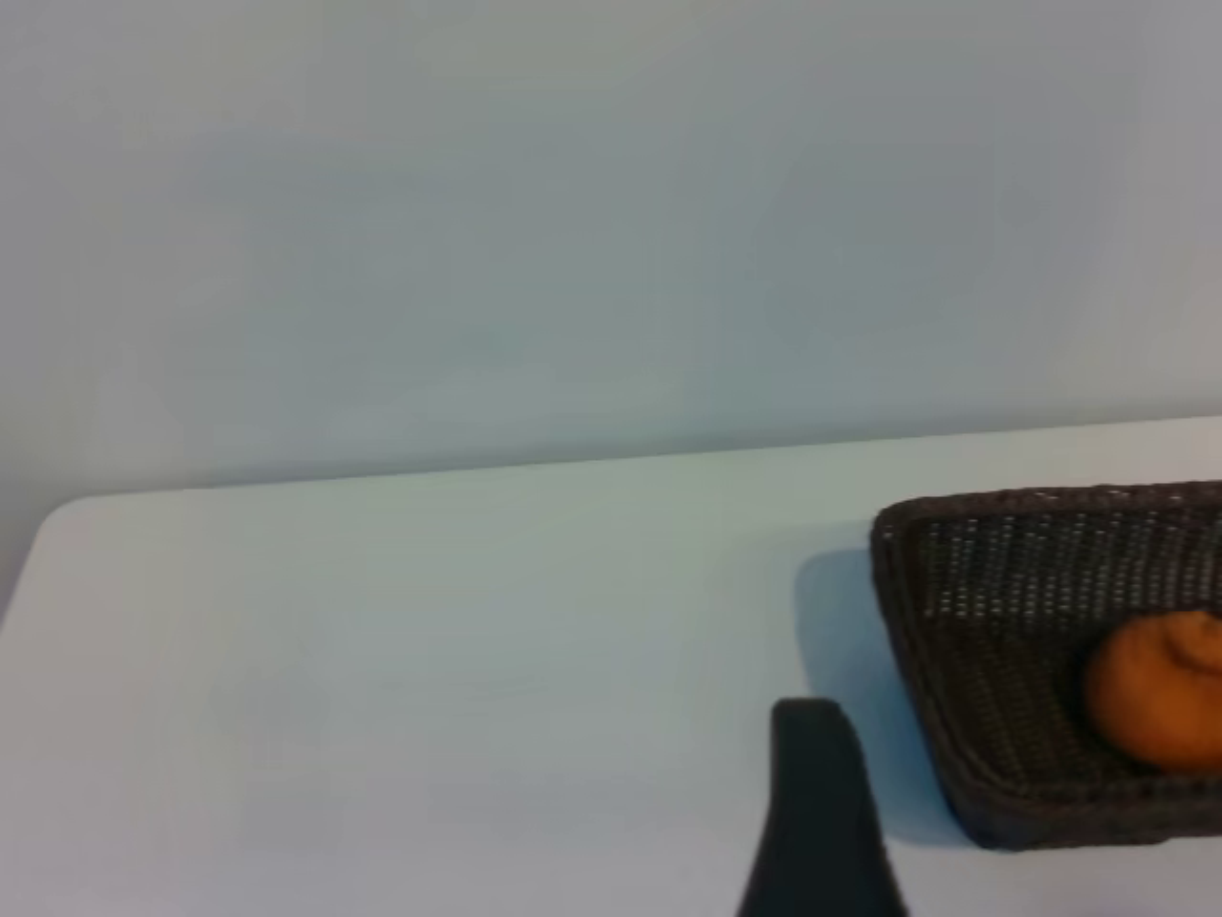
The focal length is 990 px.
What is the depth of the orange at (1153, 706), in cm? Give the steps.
Real size ~ 8.7 cm
Edges: (1153, 616), (1153, 765)
Size in pixels = 765 - 616 = 149 px
Depth = focal length * real size / size in pixels = 990 * 8.7 / 149 = 57.8 cm
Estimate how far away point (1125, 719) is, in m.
0.56
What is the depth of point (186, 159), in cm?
63.0
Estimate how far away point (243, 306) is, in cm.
69.9
